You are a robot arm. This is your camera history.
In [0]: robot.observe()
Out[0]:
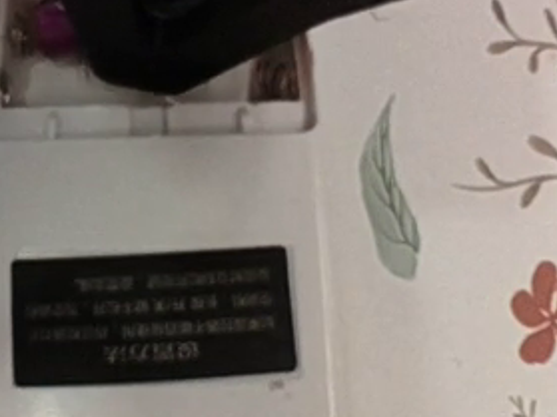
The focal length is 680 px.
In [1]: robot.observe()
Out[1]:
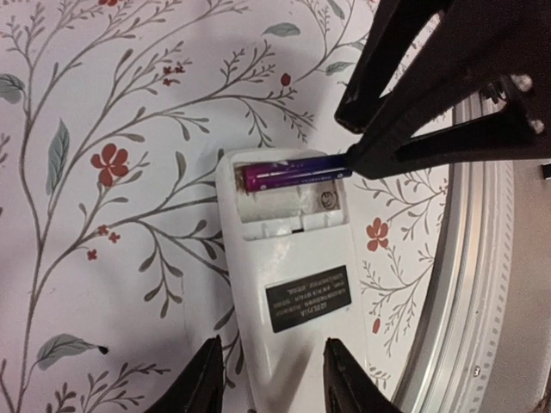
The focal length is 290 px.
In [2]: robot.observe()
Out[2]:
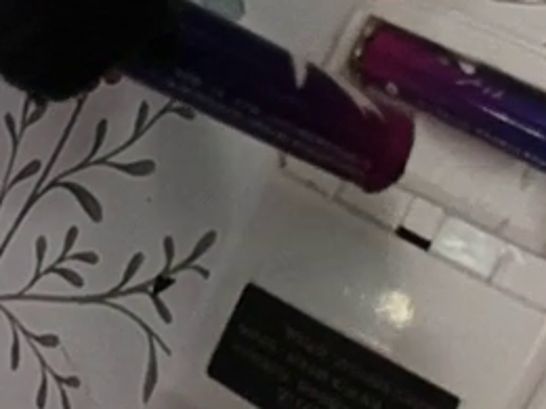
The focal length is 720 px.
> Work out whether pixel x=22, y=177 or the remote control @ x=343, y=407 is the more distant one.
pixel x=22, y=177
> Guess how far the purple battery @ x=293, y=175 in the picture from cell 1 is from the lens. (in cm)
11.0
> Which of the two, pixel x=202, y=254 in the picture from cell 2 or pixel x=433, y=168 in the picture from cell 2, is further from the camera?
pixel x=202, y=254 in the picture from cell 2
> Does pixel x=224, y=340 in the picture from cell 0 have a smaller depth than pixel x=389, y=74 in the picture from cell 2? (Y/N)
Y.
